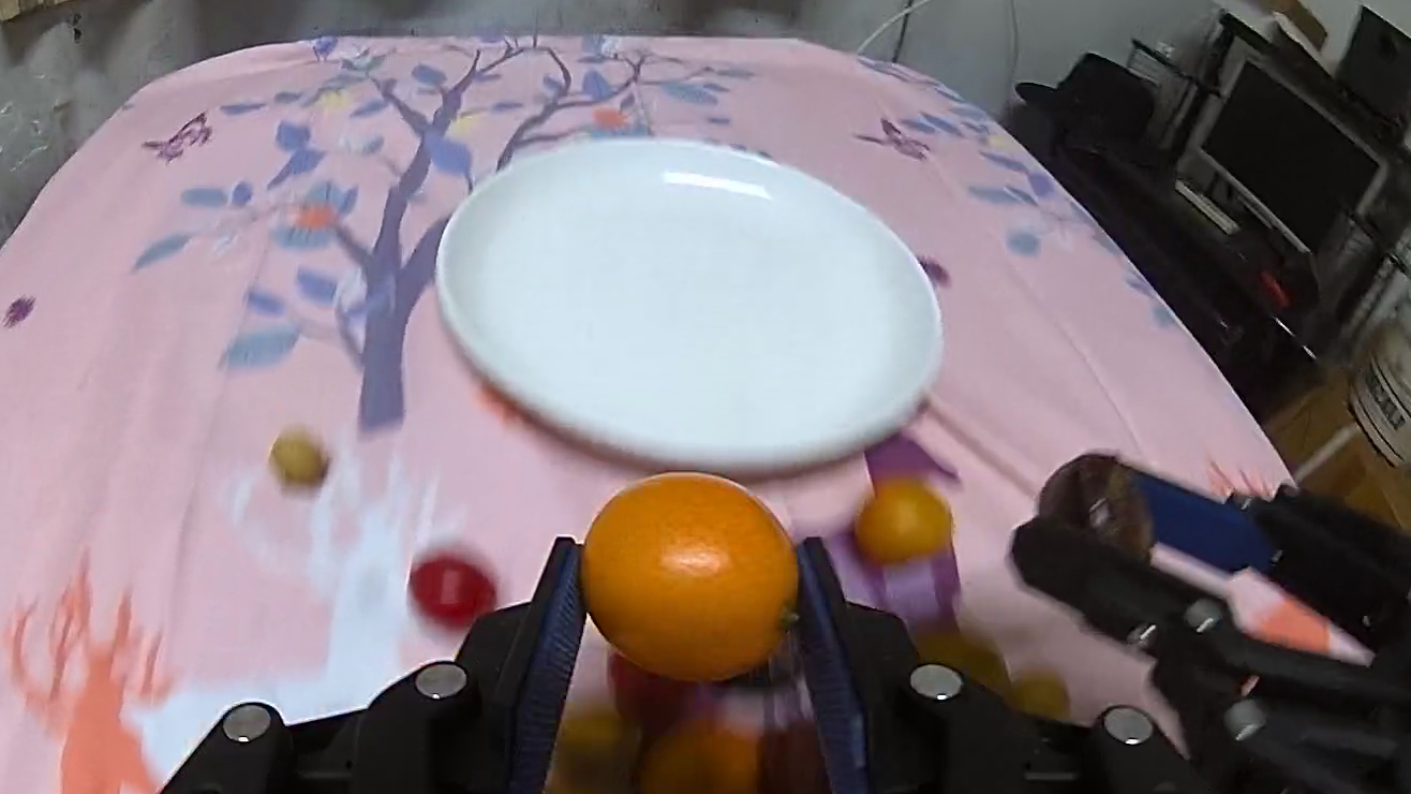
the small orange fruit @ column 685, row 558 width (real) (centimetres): 4
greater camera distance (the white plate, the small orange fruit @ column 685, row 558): white plate
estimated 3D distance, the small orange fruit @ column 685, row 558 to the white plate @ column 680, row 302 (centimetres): 25
